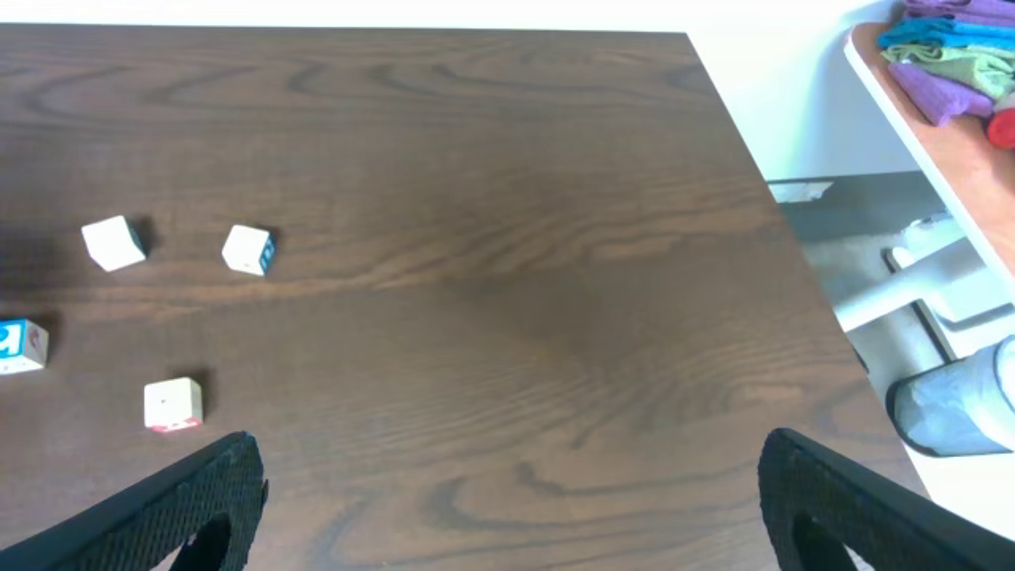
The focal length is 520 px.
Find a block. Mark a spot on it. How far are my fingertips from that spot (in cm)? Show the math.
Where the fingertips would meet: pixel (501, 471), depth ≈ 9.5 cm
Block: pixel (111, 238), depth ≈ 41.9 cm
Ahead = object depth − fingertip depth = 41.9 − 9.5 = 32.4 cm
Right of the fingertips ≈ -32.1 cm
Down from the fingertips ≈ -7.1 cm
Total distance = √(ahead² + right² + down²) = √(32.4² + (-32.1)² + (-7.1)²) = 46.2 cm
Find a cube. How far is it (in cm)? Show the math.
Location: (29, 349)
Opposite edges: (23, 319), (23, 370)
Size in the image = 370 − 319 = 51 px
Actual size ≈ 3.8 cm
Depth = focal length × actual size / size in the image = 520 × 3.8 / 51 = 38.7 cm
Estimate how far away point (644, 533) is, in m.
0.43
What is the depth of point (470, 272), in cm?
50.7
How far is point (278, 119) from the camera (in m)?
0.54
